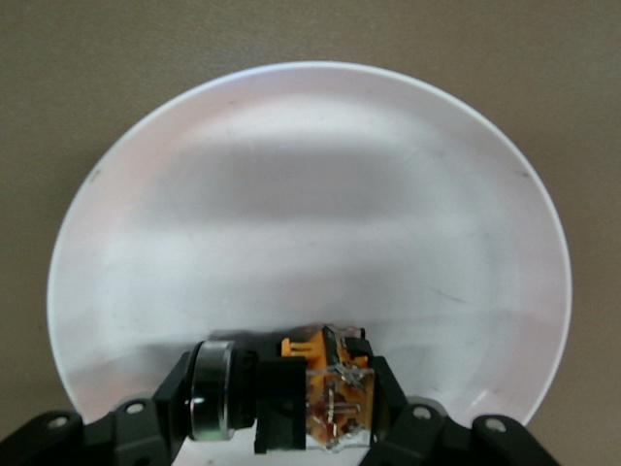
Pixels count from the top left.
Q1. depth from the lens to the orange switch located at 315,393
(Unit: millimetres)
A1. 130 millimeters

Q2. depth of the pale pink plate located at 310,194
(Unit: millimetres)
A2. 136 millimeters

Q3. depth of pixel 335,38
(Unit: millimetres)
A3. 125 millimeters

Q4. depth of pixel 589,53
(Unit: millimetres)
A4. 130 millimeters

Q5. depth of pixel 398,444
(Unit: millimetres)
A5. 92 millimeters

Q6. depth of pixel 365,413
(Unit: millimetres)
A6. 132 millimeters

